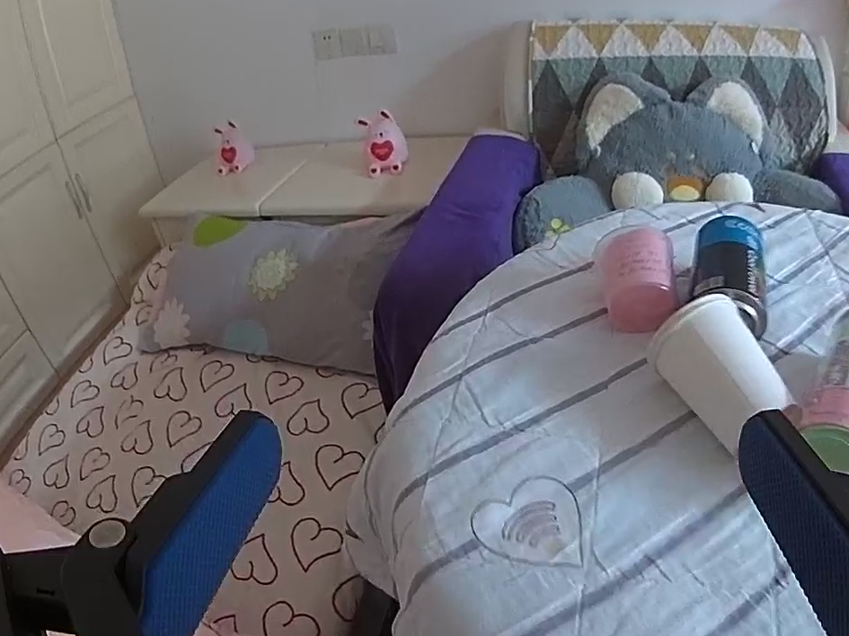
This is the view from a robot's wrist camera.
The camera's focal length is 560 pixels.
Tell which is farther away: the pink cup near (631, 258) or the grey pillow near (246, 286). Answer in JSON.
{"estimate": "grey pillow"}
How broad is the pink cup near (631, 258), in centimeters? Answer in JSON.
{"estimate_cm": 5.7}
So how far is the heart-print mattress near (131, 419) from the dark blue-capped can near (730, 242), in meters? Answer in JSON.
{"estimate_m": 1.163}
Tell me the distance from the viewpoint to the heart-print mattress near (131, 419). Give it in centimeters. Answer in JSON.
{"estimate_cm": 94.4}
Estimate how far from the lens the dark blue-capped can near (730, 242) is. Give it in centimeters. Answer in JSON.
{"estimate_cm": 42.9}
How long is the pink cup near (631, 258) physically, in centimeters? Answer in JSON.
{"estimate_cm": 8.8}
